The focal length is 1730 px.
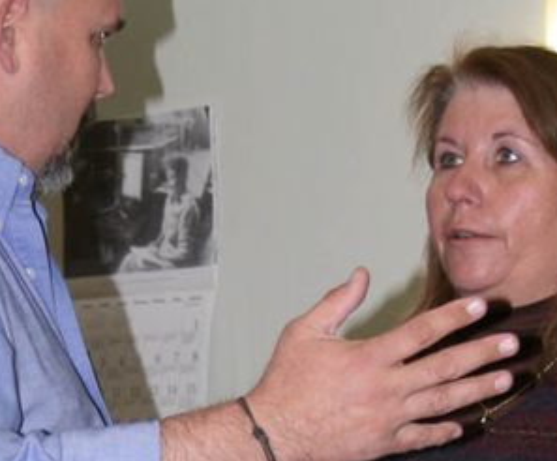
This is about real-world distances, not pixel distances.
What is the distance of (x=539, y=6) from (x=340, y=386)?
150cm

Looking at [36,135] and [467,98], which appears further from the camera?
[467,98]

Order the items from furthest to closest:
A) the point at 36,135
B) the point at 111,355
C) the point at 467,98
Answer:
the point at 111,355 > the point at 467,98 > the point at 36,135

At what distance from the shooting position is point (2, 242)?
4.96 feet

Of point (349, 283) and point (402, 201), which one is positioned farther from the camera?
point (402, 201)

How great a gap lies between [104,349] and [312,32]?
765 mm

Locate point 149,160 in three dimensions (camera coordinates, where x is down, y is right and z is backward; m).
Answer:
(-0.13, -0.25, -3.31)

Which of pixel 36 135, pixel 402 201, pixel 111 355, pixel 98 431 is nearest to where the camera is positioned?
pixel 98 431

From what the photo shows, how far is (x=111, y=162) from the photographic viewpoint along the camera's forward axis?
3387mm

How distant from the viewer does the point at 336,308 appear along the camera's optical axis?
1307 mm

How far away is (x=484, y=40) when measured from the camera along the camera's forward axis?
2.73m

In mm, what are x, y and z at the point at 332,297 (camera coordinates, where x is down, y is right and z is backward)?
(51, 41, -1321)

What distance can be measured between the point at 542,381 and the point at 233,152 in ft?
4.69

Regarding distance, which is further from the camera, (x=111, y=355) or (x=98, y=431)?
(x=111, y=355)

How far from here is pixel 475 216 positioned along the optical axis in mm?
1906

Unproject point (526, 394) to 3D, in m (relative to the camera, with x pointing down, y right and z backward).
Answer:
(0.17, 0.26, -1.81)

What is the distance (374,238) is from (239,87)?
46cm

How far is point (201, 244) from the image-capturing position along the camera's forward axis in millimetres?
3210

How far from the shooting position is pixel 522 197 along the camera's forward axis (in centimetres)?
190

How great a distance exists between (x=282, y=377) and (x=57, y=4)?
449mm

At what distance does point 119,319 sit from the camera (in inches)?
132

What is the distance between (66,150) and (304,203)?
4.50ft

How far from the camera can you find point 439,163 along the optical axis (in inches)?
79.3
